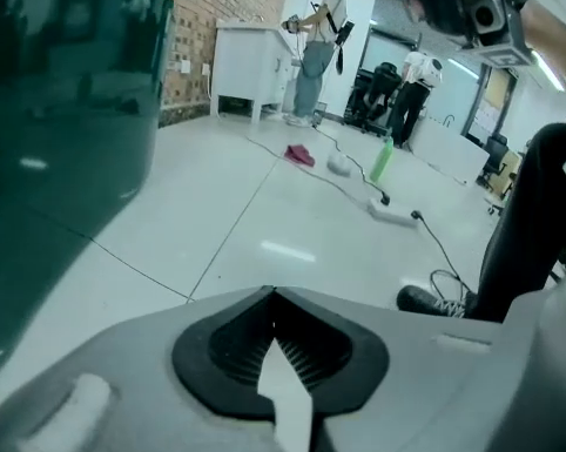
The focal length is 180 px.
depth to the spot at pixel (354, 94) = 237 cm
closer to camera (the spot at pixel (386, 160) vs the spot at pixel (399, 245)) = the spot at pixel (399, 245)
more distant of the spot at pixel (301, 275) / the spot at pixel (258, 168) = the spot at pixel (258, 168)
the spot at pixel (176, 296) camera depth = 27 cm
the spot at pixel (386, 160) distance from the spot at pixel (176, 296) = 101 cm
